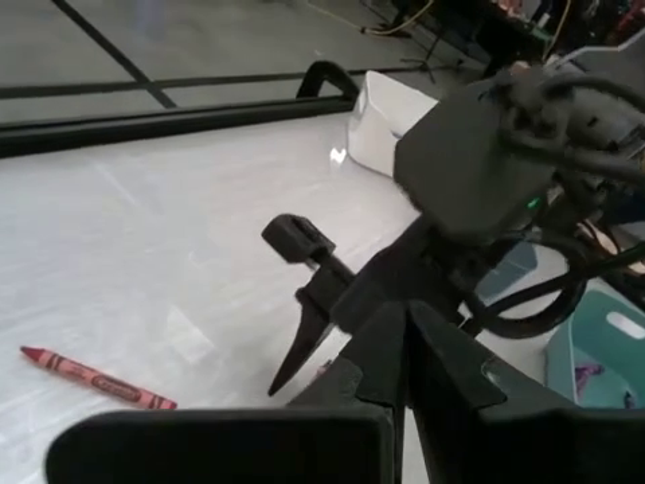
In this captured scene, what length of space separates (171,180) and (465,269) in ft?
1.04

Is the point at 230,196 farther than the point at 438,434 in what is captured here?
Yes

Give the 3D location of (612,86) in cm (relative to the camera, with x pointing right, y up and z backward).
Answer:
(11.1, 6.0, -15.7)

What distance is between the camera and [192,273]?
36.1 cm

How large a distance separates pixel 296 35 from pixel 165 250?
10.100 feet

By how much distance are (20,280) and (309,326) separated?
19.6 centimetres

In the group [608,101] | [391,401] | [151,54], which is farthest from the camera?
[151,54]

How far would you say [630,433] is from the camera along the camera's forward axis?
33 mm

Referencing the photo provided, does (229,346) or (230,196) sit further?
(230,196)

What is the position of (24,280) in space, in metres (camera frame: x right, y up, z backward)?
(-0.195, -0.025, -0.305)

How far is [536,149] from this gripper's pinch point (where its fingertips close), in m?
0.10

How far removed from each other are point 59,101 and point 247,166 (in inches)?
59.71

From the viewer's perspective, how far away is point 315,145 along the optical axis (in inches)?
23.46

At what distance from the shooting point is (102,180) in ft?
1.30

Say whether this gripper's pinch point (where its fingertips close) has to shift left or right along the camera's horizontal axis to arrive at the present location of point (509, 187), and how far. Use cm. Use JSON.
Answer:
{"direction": "right", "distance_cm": 5.3}

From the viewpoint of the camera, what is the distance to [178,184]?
432mm

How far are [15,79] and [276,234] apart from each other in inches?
73.32

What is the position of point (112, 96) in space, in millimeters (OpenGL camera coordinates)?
(-828, 577, -1804)

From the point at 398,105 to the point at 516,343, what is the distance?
0.42m

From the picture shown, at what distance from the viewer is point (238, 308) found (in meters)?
0.35

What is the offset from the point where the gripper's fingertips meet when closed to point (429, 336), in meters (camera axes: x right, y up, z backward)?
(0.000, 0.002, 0.026)

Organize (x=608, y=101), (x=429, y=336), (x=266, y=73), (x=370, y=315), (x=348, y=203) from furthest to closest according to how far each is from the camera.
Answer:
1. (x=266, y=73)
2. (x=348, y=203)
3. (x=370, y=315)
4. (x=608, y=101)
5. (x=429, y=336)

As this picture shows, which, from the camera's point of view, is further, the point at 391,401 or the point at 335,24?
the point at 335,24

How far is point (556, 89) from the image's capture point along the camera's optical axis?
0.17 m

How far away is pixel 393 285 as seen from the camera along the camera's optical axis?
0.22 metres

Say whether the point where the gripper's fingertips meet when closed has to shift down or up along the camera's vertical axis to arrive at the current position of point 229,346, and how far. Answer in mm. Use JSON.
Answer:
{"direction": "down", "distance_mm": 56}

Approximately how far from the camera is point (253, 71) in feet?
7.92
